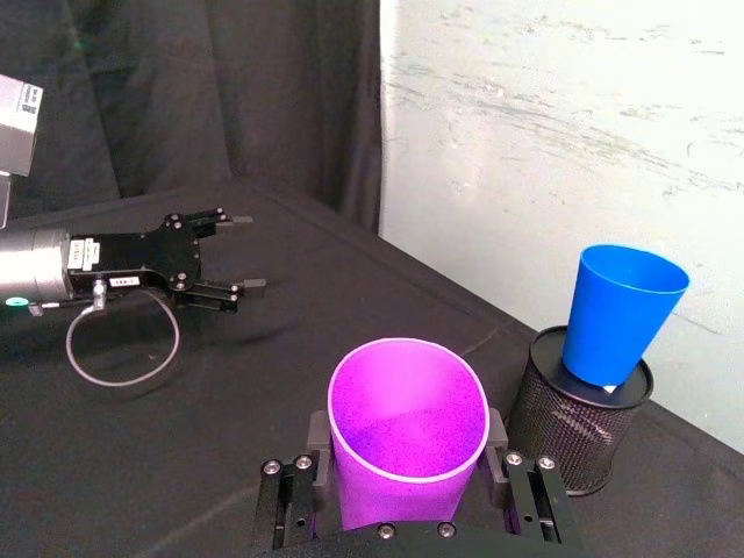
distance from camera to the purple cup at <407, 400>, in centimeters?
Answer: about 17 centimeters
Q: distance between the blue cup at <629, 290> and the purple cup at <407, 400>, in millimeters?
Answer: about 166 millimeters
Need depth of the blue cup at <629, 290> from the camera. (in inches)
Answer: about 10 inches
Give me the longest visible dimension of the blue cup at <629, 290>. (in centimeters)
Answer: about 9 centimeters
